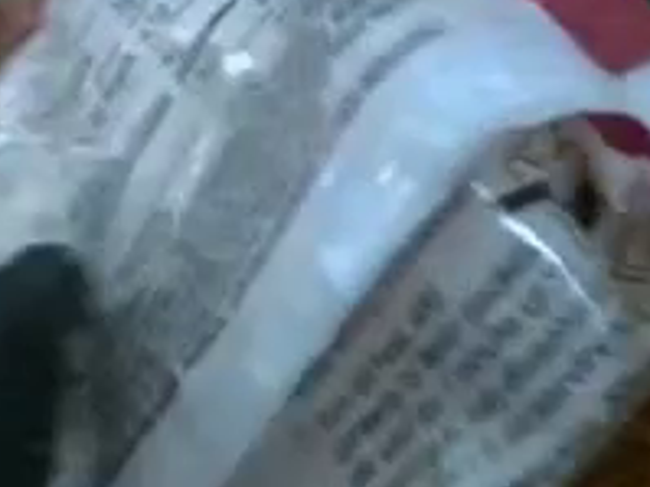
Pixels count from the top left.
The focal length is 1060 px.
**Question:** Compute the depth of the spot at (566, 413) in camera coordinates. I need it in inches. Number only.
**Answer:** 3.5

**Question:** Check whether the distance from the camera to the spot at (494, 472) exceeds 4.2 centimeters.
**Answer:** yes

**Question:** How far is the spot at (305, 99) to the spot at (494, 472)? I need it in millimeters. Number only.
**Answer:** 35

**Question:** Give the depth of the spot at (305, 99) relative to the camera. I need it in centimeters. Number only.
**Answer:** 9.3

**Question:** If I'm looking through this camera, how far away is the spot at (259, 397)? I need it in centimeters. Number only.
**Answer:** 9.2

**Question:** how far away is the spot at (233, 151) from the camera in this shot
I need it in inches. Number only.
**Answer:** 3.8

